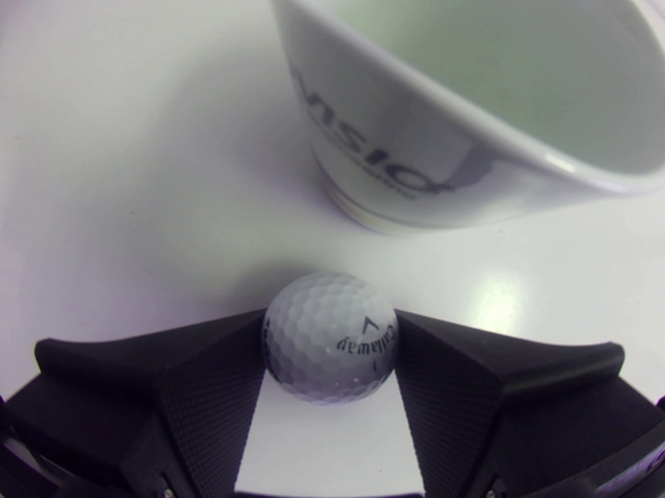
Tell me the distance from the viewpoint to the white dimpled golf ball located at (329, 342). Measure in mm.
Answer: The white dimpled golf ball located at (329, 342) has a depth from the camera of 102 millimeters.
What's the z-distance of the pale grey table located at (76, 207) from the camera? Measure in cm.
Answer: Measured from the camera, the pale grey table located at (76, 207) is 12.0 centimeters away.
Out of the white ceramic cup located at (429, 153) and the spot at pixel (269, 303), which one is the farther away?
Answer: Of the two, the white ceramic cup located at (429, 153) and the spot at pixel (269, 303), the farther is the spot at pixel (269, 303).
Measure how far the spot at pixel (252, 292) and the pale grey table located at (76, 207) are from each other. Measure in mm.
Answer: The distance from the spot at pixel (252, 292) to the pale grey table located at (76, 207) is 105 millimeters.
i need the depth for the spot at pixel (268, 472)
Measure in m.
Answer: From the viewpoint of this photo, the spot at pixel (268, 472) is 0.113 meters away.
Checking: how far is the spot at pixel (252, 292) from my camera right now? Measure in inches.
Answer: In camera coordinates, the spot at pixel (252, 292) has a depth of 4.7 inches.
